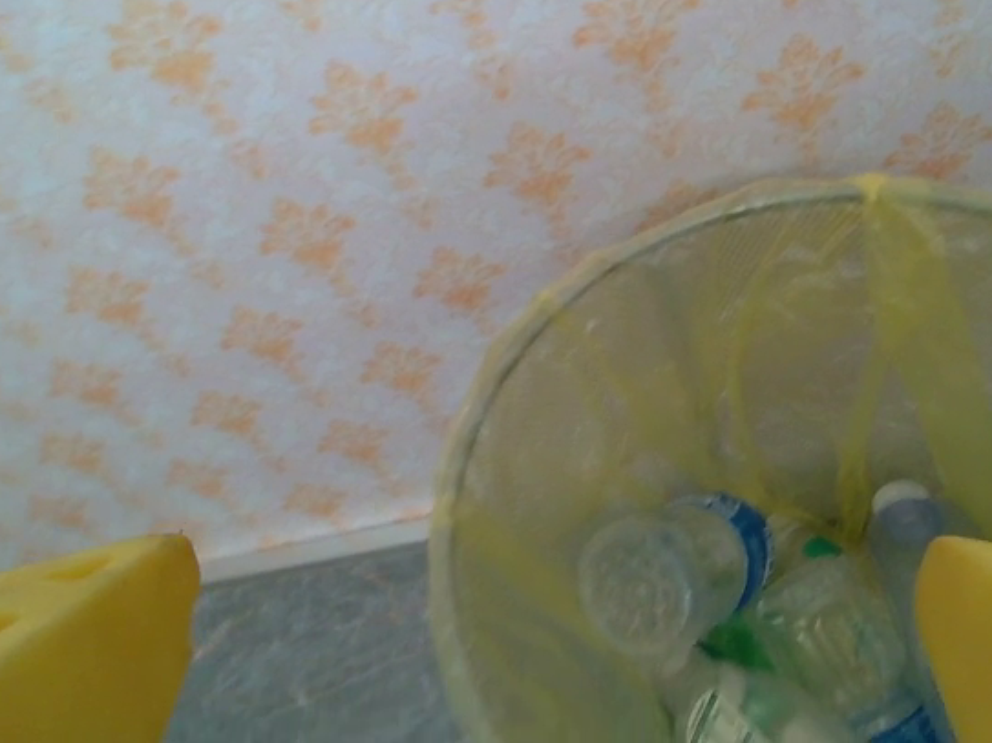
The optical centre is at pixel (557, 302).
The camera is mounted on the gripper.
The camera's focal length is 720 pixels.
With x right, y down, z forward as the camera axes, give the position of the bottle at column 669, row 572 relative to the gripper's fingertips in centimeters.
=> (5.0, 8.6, 22.7)
